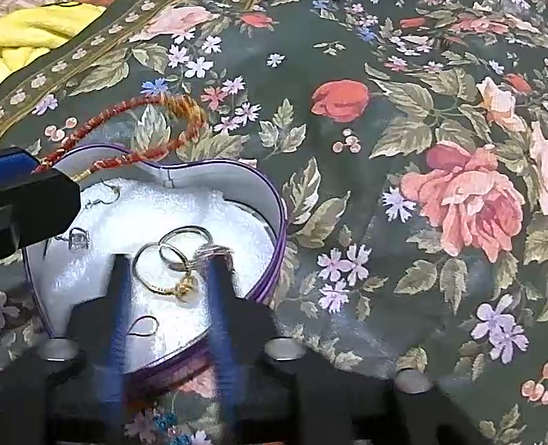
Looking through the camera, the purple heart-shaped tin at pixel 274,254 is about 145 mm away.
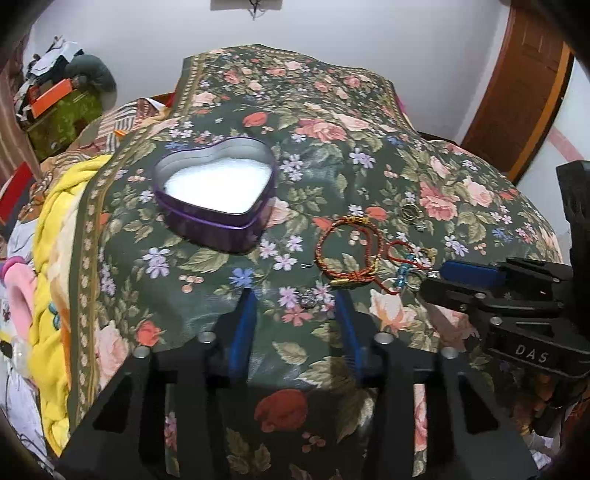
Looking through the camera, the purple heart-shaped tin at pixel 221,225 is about 131 mm away.
